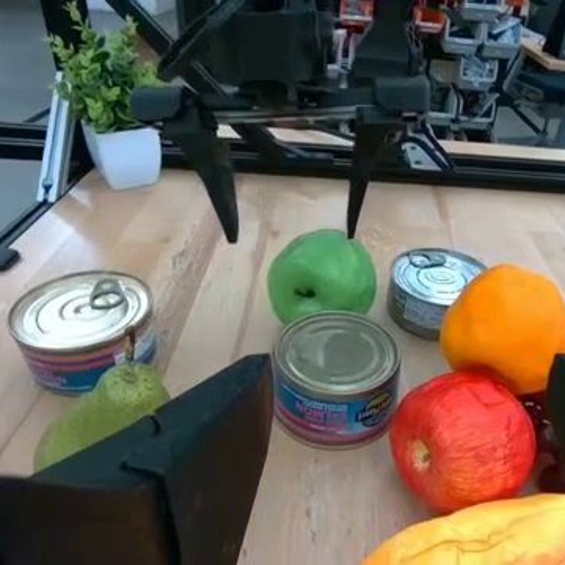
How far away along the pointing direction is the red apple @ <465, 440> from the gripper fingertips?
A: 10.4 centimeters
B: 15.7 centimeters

A: 10.4 centimeters

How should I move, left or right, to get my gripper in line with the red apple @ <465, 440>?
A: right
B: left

A: right

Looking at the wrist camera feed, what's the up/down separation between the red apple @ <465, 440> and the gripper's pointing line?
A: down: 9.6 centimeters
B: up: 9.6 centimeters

A: down: 9.6 centimeters

